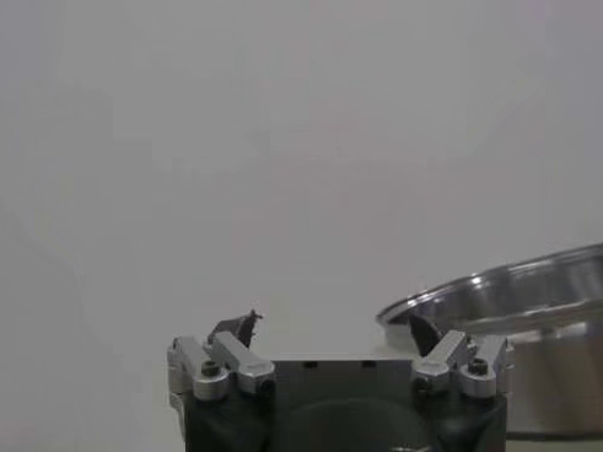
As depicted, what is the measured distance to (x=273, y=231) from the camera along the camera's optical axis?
0.58 metres

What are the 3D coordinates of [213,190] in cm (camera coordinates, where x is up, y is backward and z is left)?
(4.9, -57.2, 12.4)

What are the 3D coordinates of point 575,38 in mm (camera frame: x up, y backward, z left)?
(307, -646, -449)

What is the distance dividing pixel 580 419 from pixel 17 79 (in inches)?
27.25

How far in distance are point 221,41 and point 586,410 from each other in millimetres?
578

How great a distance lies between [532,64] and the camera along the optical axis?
0.64 meters

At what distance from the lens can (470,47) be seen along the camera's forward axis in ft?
2.05

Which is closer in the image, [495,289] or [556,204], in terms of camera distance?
[495,289]

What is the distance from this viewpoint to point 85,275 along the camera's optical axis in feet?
1.81

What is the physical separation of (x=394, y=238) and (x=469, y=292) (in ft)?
0.54

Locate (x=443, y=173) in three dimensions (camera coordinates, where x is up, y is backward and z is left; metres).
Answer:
(0.080, -0.617, -0.220)

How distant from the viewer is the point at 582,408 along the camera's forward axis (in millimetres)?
210

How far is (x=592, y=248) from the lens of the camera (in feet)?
1.38

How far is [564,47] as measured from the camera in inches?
25.35

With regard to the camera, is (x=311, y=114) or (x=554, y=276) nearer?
(x=554, y=276)

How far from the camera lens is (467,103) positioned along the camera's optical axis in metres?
0.62

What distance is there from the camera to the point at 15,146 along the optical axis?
21.36 inches

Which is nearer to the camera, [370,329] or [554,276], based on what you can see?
[554,276]

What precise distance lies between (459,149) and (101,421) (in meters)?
0.65

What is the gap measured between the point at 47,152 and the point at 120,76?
142 millimetres

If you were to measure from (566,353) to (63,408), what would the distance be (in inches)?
23.50
